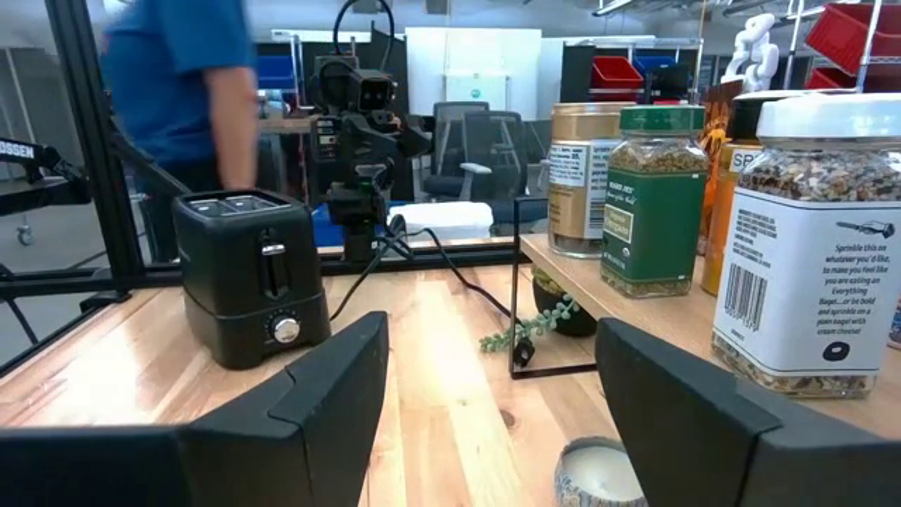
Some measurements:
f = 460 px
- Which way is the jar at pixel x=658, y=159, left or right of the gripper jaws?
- The jar at pixel x=658, y=159? right.
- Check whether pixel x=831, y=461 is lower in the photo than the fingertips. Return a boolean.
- True.
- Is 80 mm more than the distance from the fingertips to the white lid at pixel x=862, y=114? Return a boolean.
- False
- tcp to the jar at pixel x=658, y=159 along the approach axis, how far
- 5.9 in or so.
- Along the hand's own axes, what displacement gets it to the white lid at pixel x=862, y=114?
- Go 4.5 in to the right, 1.9 in up and 2.0 in forward.
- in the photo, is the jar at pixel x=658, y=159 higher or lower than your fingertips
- In the photo, the jar at pixel x=658, y=159 appears higher than the fingertips.
